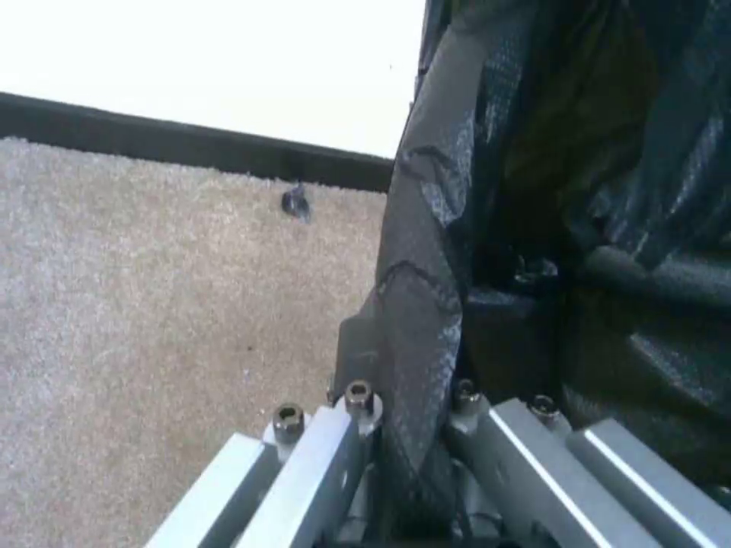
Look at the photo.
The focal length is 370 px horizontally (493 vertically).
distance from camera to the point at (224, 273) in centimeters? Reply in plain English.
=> That's 47.8 centimetres.
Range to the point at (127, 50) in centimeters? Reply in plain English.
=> The depth is 40.8 centimetres.
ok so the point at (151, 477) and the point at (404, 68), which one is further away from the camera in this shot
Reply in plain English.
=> I'd go with the point at (404, 68).
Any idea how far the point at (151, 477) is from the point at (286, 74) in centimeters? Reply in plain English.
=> Roughly 36.5 centimetres.
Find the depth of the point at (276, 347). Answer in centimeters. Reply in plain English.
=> Estimated at 46.4 centimetres.
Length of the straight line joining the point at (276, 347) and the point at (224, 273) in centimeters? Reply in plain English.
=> Roughly 10.0 centimetres.
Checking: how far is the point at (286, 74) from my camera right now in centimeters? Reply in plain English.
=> The camera is 44.7 centimetres from the point at (286, 74).
